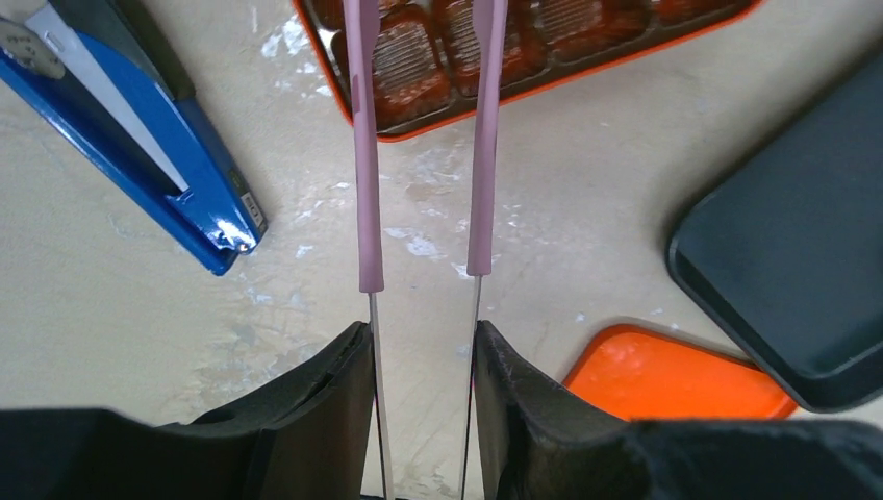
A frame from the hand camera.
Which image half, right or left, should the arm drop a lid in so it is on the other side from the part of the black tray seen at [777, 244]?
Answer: left
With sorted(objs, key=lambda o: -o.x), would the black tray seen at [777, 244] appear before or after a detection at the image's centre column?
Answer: before
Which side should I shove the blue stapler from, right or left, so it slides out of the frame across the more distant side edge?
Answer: left
